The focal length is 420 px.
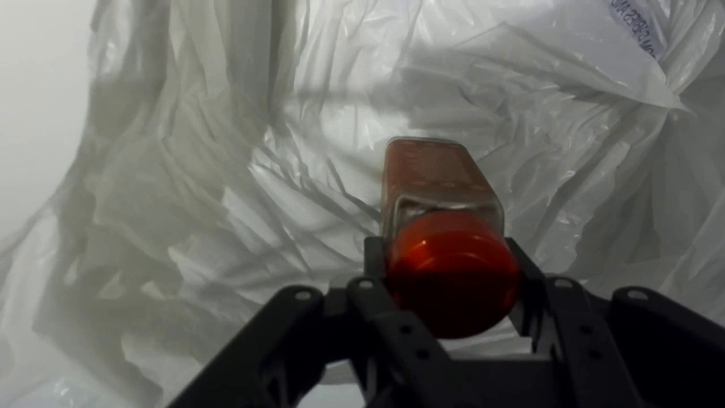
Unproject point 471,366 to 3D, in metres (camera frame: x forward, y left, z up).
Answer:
(0.093, -0.024, -0.035)

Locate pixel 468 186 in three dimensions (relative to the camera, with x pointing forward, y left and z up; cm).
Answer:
(15.6, -3.9, 0.8)

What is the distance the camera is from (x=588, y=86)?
0.640ft

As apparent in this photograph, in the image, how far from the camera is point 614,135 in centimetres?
20.5

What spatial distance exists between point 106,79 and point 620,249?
0.296 m

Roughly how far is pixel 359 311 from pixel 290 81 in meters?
0.140

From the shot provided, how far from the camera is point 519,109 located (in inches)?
8.12

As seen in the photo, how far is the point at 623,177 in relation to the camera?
8.49 inches

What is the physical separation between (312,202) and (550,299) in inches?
5.36

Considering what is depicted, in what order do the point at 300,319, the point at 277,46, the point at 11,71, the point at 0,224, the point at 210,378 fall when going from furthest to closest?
1. the point at 0,224
2. the point at 11,71
3. the point at 277,46
4. the point at 300,319
5. the point at 210,378

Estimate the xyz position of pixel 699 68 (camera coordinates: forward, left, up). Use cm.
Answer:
(18.0, -14.5, 6.0)

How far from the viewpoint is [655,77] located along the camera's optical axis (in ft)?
0.609

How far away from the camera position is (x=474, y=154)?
0.720 ft

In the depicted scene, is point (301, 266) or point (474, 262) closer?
point (474, 262)

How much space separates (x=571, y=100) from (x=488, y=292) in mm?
121

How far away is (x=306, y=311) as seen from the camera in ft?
0.361

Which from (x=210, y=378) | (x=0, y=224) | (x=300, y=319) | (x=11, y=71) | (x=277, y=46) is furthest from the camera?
(x=0, y=224)

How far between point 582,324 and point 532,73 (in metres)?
0.137

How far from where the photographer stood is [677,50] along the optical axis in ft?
0.595

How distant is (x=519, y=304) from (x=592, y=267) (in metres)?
0.126

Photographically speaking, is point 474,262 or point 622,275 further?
point 622,275

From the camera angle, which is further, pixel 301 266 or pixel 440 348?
pixel 301 266

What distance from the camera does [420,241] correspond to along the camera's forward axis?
0.131 metres
